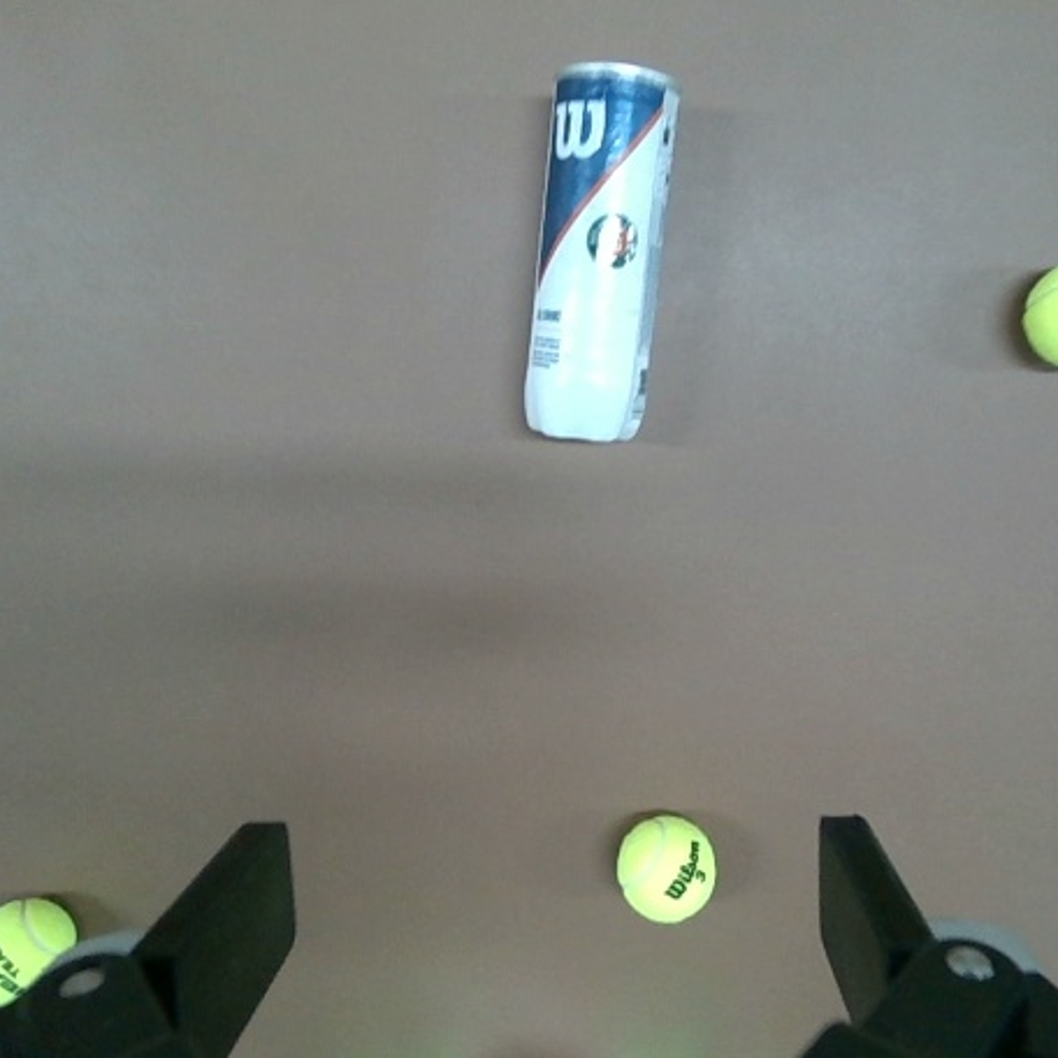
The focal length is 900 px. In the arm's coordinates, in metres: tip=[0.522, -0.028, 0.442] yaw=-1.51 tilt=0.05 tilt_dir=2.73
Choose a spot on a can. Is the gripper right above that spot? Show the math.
Can: pixel (613, 131)
Spot straight below the gripper: (607, 487)
Offset right in the picture ≈ 0.008 m
Offset up in the picture ≈ 0.210 m
Picture right, in the arm's axes = (cos(yaw), sin(yaw)) = (cos(-1.51), sin(-1.51)) = (0.061, -0.998)
Picture up, in the arm's axes = (-sin(yaw), cos(yaw)) = (0.998, 0.061)
Move = offset right × picture right + offset up × picture up = 0.008 × (0.061, -0.998) + 0.210 × (0.998, 0.061) = (0.210, 0.005) m
New position = tip + move = (0.522, -0.028) + (0.210, 0.005) = (0.732, -0.023) m
Length of the move = √(0.210² + 0.005²) = 0.210 m
Lined up (within 0.02 m)? 0.210 ≥ 0.02, so no
